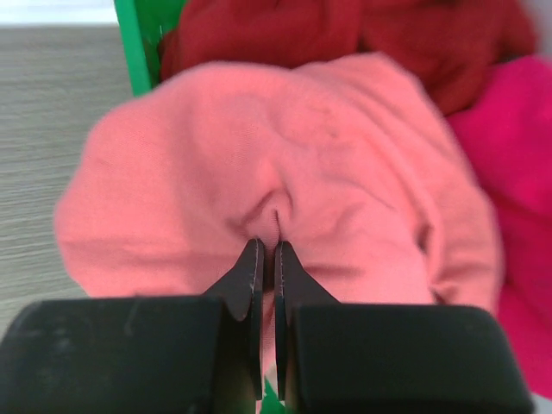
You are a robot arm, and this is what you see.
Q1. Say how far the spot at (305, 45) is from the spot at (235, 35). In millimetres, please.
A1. About 41 mm

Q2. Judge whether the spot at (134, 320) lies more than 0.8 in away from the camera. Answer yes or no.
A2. Yes

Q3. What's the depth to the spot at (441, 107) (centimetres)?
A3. About 20.3 cm

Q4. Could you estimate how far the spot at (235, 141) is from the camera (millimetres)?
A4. About 159 mm

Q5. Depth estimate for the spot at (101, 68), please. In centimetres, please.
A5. About 25.3 cm

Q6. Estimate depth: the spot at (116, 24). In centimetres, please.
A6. About 25.3 cm

